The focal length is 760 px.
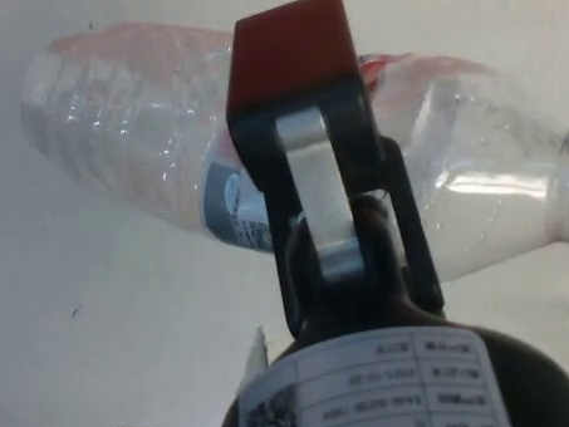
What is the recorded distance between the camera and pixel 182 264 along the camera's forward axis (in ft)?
1.945

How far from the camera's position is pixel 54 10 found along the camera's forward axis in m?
0.447

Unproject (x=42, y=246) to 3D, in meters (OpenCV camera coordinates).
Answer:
(-0.180, 0.025, 0.559)

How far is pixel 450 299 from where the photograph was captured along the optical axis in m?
0.672

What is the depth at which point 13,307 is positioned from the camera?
592 mm

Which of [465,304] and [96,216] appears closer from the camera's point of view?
[96,216]

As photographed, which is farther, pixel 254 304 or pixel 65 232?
pixel 254 304

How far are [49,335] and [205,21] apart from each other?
302 mm

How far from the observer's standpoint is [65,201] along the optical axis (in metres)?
0.536

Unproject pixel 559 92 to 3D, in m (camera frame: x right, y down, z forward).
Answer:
(0.190, -0.084, 0.547)

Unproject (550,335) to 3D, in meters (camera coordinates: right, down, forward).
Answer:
(0.245, 0.113, 0.723)

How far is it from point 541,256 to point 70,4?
0.428m

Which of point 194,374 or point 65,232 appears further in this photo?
point 194,374

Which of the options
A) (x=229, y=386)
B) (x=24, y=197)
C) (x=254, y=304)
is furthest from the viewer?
(x=229, y=386)

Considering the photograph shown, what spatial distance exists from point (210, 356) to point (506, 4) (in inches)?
14.60

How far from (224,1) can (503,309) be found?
0.386 m

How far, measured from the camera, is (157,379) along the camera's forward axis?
67.5 cm

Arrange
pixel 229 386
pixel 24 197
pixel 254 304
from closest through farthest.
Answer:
1. pixel 24 197
2. pixel 254 304
3. pixel 229 386

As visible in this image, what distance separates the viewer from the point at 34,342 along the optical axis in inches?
24.42

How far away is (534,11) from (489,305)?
277 mm

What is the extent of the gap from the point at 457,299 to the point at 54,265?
341mm

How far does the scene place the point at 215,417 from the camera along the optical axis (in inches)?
28.41

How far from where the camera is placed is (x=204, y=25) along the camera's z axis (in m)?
0.469
